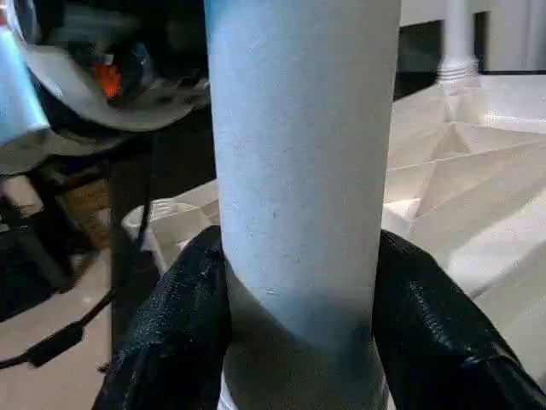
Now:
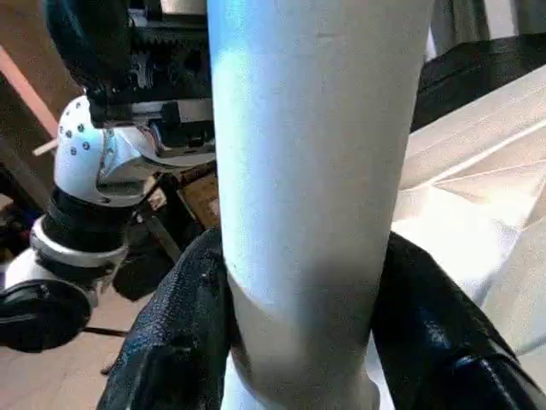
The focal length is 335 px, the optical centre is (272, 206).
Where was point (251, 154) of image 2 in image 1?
moved
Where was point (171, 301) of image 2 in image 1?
on the gripper
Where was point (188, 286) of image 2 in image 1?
on the gripper
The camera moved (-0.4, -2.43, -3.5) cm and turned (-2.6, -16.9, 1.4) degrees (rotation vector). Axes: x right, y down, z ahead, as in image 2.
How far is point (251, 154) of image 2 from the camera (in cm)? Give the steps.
Match in image 1: it moved, so can't triangulate
Depth by eye ~ 6.7 cm
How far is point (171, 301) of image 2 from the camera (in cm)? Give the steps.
Match in image 1: it moves with the camera, so can't triangulate
Depth by eye ~ 7.0 cm
